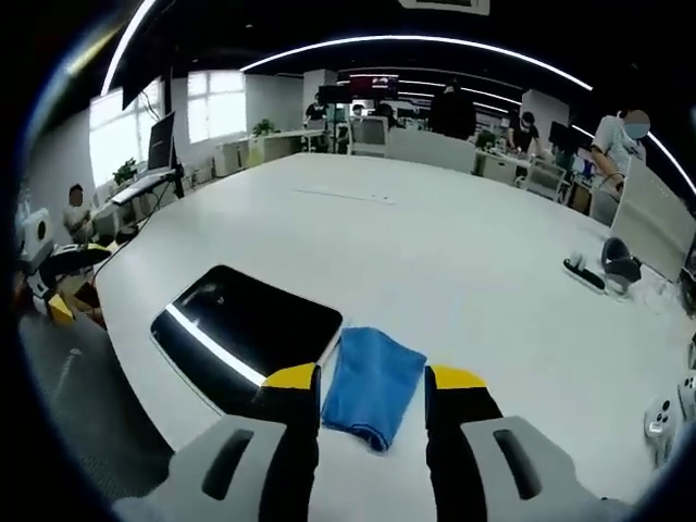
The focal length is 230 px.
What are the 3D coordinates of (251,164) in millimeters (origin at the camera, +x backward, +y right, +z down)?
(-3531, -1983, -1792)

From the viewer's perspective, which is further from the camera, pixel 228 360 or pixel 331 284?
pixel 331 284

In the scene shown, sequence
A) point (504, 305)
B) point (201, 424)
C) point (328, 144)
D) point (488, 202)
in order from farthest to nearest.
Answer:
point (328, 144), point (488, 202), point (504, 305), point (201, 424)

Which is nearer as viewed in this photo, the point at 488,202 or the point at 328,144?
the point at 488,202

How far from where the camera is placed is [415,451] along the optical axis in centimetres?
12.9

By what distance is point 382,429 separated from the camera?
123 mm

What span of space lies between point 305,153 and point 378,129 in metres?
1.081

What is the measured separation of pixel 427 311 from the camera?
254 millimetres

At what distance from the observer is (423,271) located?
0.318 meters

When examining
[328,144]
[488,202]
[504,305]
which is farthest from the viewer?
[328,144]

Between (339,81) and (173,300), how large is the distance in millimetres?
7312

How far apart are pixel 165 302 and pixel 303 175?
2.083 ft

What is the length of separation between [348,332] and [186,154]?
5.277 m

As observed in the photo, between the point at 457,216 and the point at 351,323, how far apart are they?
14.88 inches

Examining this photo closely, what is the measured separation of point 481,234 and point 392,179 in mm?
389

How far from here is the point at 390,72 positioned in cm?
445.6

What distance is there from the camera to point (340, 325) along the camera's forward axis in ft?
0.754

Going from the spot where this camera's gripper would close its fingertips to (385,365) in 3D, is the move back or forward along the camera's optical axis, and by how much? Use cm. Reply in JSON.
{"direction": "forward", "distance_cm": 4.1}

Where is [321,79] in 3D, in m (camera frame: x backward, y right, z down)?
(-4.855, -1.129, -5.184)

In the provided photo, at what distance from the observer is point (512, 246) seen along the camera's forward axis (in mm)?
391

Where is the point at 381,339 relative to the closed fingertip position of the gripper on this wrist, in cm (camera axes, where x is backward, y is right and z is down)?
(-6.4, 0.6, 1.1)

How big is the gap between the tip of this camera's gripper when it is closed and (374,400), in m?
0.045

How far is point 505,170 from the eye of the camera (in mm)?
2182

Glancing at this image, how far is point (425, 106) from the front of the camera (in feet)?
15.627

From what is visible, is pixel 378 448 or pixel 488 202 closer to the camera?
pixel 378 448

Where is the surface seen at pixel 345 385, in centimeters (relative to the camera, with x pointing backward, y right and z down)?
(-16.7, -1.3, 9.9)

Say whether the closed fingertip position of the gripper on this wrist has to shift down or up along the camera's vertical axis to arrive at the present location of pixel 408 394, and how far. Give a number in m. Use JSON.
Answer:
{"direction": "down", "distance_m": 0.044}
